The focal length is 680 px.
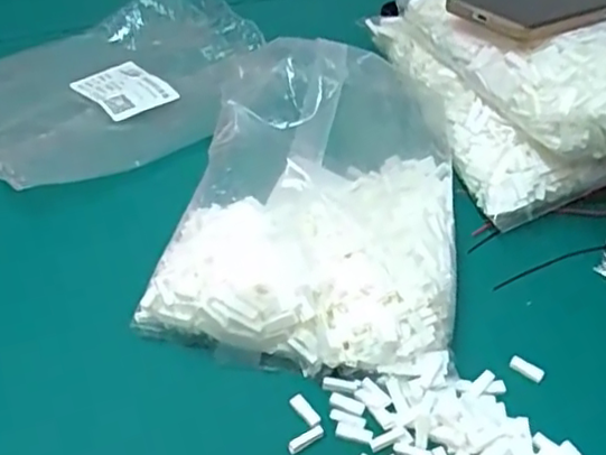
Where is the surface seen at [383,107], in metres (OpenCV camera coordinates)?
(0.059, -0.088, 0.499)

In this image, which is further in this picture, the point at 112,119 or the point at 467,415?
the point at 112,119

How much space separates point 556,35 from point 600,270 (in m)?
0.169

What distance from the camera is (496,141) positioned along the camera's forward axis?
1.611 ft

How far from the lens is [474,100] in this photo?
0.509m

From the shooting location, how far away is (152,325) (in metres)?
0.394

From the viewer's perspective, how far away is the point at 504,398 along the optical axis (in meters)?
0.382

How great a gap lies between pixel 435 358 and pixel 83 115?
33.4cm

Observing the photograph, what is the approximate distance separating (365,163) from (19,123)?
25.7 centimetres

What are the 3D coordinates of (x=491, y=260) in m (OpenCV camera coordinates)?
(0.127, 0.022, 0.459)

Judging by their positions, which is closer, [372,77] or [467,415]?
[467,415]

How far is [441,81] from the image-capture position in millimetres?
539

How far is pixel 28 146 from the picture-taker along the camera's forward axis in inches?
20.09

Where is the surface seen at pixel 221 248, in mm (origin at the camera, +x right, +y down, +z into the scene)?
(-47, 12, 394)

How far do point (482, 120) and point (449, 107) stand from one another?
3.3 cm

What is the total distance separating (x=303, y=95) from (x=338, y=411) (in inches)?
7.84

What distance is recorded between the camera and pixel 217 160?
1.430ft

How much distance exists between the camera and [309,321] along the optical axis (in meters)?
0.375

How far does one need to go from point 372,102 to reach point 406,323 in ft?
0.600

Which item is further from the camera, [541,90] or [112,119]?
[112,119]

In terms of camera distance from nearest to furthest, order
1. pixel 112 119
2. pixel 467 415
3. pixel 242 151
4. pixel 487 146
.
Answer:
pixel 467 415
pixel 242 151
pixel 487 146
pixel 112 119

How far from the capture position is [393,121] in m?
0.505

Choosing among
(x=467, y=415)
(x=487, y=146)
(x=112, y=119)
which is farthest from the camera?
(x=112, y=119)
